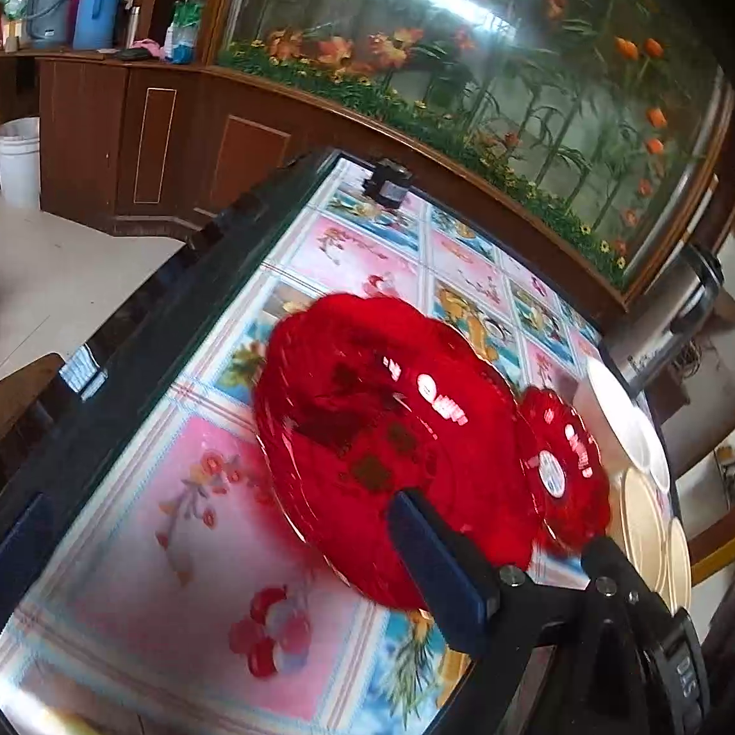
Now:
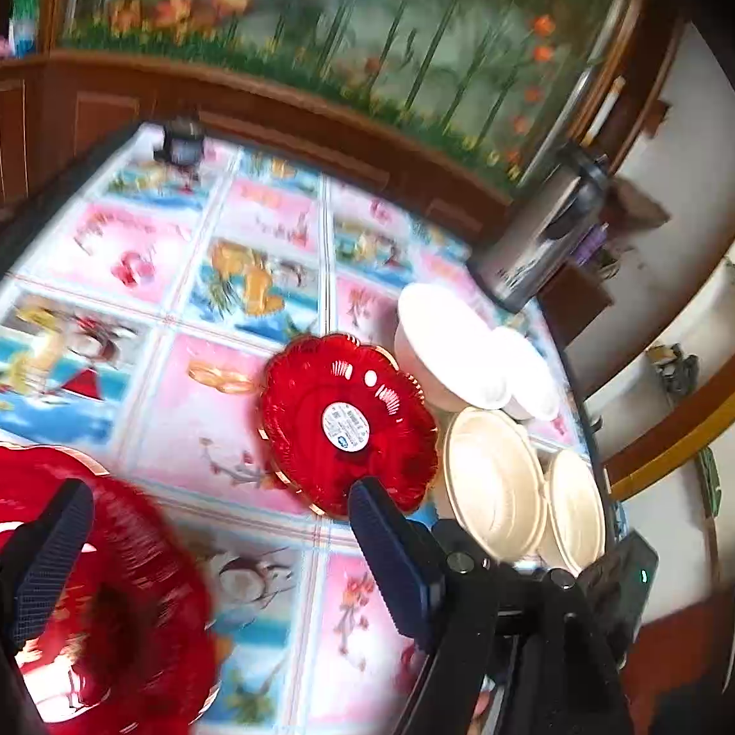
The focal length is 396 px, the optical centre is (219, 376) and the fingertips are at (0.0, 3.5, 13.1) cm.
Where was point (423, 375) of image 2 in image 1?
[602, 438]
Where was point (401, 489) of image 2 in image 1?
[581, 534]
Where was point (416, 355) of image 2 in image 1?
[604, 418]
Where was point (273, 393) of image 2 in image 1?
[520, 429]
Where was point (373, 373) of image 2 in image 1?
[572, 430]
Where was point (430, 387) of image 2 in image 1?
[604, 449]
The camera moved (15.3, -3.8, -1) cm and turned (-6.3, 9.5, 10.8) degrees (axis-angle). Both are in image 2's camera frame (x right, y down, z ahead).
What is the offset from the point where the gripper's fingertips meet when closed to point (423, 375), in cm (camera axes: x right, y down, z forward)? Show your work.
Match in image 1: (602, 438)
Lens distortion: too large to triangulate
Depth by eye ≈ 31.0 cm
Right of the camera ≈ 17.6 cm
Down from the camera ≈ -0.1 cm
Offset = (right, down, depth) − fingertips = (17.6, -0.1, 31.0) − (0.0, 3.5, 13.1) = (17.6, -3.6, 17.9) cm
Between the fingers? no
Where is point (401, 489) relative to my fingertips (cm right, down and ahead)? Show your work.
Match in image 1: (581, 534)
Lens distortion: too large to triangulate
Depth by eye ≈ 27.9 cm
Right of the camera ≈ 14.3 cm
Down from the camera ≈ 8.9 cm
Offset = (right, down, depth) − fingertips = (14.3, 8.9, 27.9) − (0.0, 3.5, 13.1) = (14.3, 5.4, 14.8) cm
Between the fingers? no
